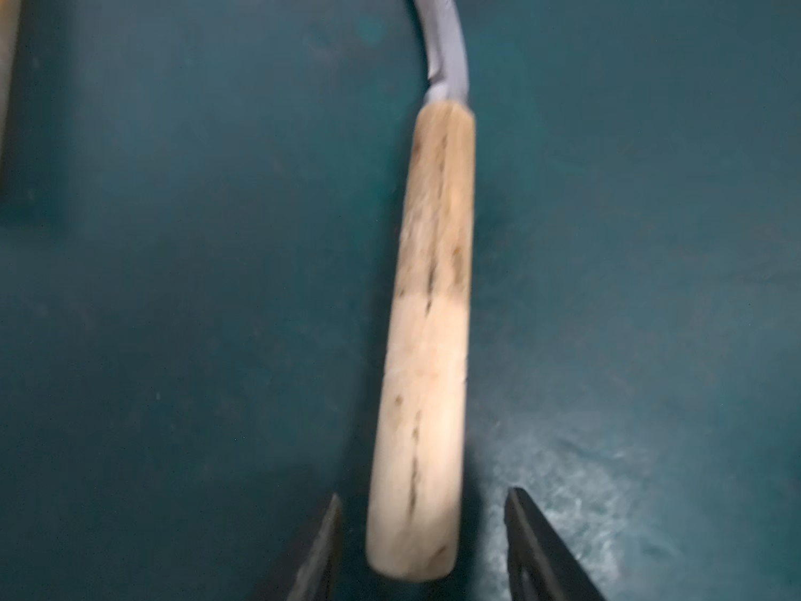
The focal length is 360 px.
Prompt: left/right distance from the fingertips to the pale wooden handle at (419, 443)
Response: 0.001 metres left

Prompt: Quick one: depth of the pale wooden handle at (419, 443)?
Response: 0.087 metres

